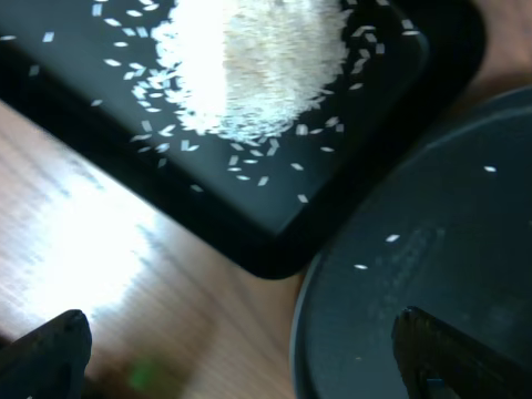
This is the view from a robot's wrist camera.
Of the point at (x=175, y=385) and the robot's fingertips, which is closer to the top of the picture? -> the robot's fingertips
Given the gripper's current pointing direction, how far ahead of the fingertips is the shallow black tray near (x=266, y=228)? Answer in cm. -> 14 centimetres
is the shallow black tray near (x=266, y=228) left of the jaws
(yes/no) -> no
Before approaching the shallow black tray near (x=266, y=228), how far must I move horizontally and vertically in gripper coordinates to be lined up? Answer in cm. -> right by 2 centimetres, down by 5 centimetres
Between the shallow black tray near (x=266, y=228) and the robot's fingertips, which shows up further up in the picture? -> the shallow black tray near (x=266, y=228)
